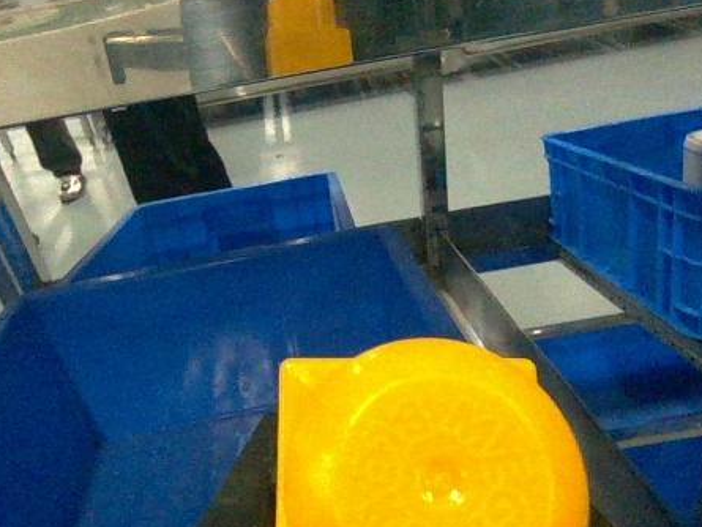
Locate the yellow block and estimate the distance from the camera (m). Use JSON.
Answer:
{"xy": [428, 502], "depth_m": 0.059}

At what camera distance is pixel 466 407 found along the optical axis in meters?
0.063

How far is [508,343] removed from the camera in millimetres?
659

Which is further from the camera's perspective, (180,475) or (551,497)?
(180,475)

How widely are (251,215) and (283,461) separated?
92.5 cm

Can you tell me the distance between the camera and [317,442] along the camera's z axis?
64 mm

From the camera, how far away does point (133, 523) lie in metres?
0.517

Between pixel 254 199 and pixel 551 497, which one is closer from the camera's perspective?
pixel 551 497

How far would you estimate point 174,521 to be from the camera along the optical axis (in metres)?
0.513

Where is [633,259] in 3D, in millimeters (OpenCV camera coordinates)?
(331, -4, 764)

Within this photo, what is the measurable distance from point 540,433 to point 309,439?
24 millimetres

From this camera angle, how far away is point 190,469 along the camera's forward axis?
566mm

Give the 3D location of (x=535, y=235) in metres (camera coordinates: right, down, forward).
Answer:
(0.288, -0.043, 1.020)

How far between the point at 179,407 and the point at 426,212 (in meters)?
0.500

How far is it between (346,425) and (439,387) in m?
0.010

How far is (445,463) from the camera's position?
6.2cm

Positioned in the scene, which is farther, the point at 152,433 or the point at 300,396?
the point at 152,433

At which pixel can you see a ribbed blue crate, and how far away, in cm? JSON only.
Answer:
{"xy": [639, 218], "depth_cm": 73.0}

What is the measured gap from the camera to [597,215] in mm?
848
